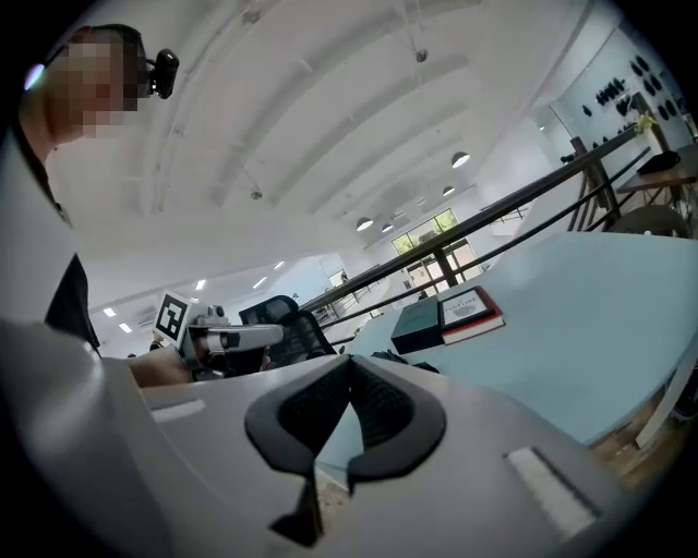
Depth difference? the point at column 445, row 141 vs. the point at column 202, row 331. Measure in m. A rough figure will do. Number only.
3.61
Please give distance of the point at column 495, row 214 from the point at column 445, row 141. Measure in m. A rough figure will do. Number only.
5.31
Who's farther from the camera here, the point at column 311, row 191 or the point at column 495, row 214?
point at column 311, row 191
Depth difference? the point at column 299, row 316 vs. the point at column 494, row 329. Measure in m. A rough figure will do. Number only.
0.66
